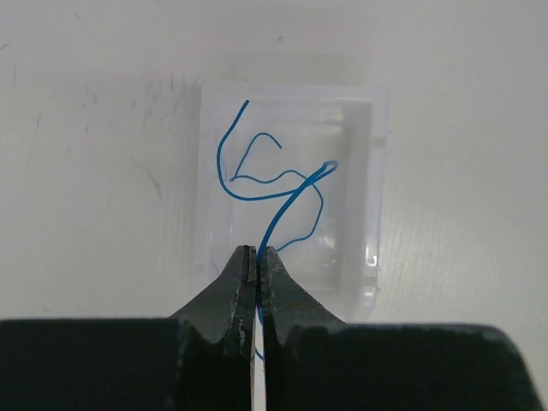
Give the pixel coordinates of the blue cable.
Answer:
[270, 197]

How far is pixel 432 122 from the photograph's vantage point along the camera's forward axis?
1.018ft

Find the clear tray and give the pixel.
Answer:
[378, 171]

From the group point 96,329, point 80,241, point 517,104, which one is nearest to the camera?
point 96,329

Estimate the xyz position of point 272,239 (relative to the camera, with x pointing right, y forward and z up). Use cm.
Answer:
(-0.2, 31.7, -2.9)

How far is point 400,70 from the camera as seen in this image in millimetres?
311

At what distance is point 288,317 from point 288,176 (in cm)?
24.1

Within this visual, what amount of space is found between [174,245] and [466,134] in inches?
10.50

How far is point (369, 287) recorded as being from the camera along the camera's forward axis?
238 mm

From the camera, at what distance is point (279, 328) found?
69mm

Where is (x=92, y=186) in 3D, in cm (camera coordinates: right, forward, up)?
(-16.5, 32.7, 1.7)

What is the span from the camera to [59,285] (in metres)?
0.332

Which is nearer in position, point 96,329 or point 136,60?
point 96,329

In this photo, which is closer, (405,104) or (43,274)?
(405,104)

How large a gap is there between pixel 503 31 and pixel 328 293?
0.858 feet

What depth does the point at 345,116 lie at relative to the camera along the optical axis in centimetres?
30.8

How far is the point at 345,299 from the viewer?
11.79 inches

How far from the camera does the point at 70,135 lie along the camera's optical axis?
0.326 metres

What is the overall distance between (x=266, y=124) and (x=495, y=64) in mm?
196
